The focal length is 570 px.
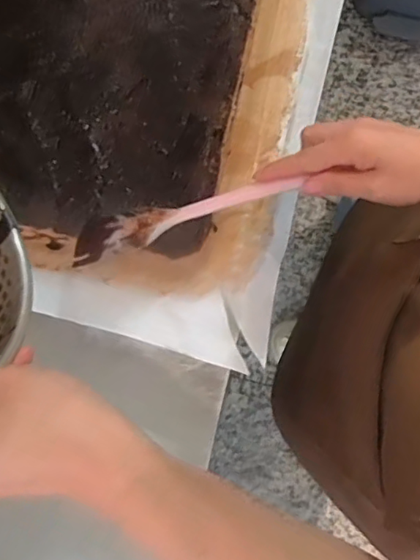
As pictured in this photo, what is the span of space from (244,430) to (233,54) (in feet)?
3.338

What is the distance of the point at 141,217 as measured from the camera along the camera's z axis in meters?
0.501

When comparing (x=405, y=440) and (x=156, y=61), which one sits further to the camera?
(x=156, y=61)

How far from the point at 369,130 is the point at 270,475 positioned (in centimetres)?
110.4

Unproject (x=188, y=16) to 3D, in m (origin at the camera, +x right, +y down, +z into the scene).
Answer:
(-0.020, -0.259, 0.534)

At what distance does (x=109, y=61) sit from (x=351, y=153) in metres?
0.262

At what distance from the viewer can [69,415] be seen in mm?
305

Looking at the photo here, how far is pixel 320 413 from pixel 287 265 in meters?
0.812

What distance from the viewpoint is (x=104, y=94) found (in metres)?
0.540

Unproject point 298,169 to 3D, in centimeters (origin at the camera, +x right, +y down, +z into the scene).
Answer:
(7.2, -9.1, 44.8)

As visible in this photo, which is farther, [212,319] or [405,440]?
[212,319]

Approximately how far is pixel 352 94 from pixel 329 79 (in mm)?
68

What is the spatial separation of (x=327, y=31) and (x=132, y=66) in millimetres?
208

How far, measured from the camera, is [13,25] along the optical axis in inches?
21.49

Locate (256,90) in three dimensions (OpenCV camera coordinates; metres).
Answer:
(0.049, -0.198, 0.570)

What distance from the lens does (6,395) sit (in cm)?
30.6

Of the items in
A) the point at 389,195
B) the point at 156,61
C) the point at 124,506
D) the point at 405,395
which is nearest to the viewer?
the point at 124,506

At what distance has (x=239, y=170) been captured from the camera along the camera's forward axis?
570 millimetres

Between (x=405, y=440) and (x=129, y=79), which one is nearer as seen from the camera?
(x=405, y=440)

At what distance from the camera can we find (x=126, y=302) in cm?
55.4

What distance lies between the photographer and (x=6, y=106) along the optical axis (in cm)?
54.6

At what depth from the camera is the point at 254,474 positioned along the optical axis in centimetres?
137.4

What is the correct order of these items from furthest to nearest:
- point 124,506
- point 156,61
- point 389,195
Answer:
point 156,61 → point 389,195 → point 124,506
